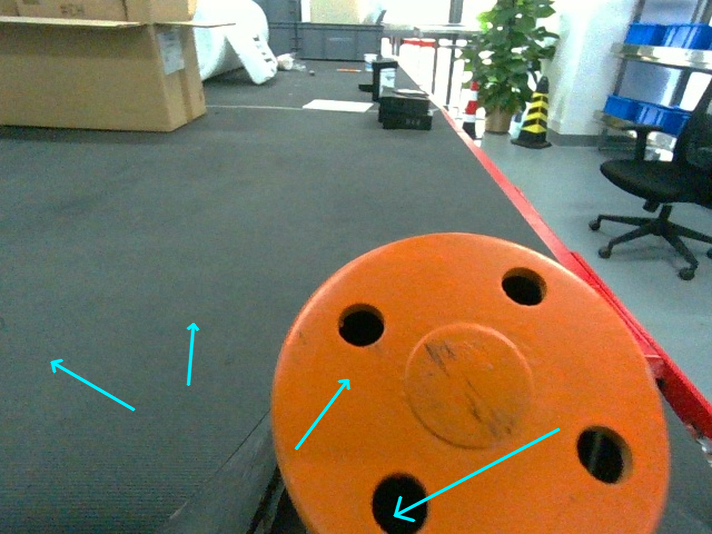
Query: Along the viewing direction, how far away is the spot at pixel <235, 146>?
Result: 105.7 centimeters
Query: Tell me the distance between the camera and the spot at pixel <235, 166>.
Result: 93.3 centimeters
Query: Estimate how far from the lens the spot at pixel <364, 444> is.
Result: 7.1 centimeters
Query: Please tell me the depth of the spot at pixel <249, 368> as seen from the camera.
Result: 41.2 centimeters
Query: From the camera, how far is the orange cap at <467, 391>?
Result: 7.3 centimeters
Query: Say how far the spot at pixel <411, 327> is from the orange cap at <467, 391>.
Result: 1.4 centimeters
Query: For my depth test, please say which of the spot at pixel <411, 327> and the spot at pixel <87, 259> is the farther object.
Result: the spot at pixel <87, 259>
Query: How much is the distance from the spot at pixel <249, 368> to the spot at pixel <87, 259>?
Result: 32.1 centimeters
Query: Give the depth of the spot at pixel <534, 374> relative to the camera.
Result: 7.2 centimeters
